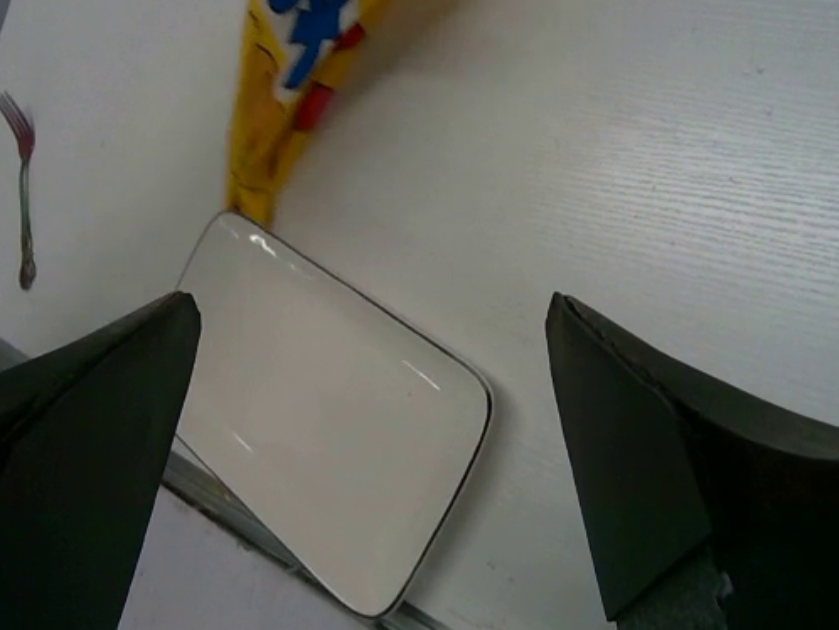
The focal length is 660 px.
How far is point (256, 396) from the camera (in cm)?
46.1
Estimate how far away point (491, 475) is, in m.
0.37
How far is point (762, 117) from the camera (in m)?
0.33
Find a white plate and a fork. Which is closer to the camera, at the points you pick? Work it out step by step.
White plate: at (337, 420), depth ≈ 42.4 cm
Fork: at (12, 112), depth ≈ 69.9 cm
Depths: 42.4 < 69.9
Closer to the camera: white plate
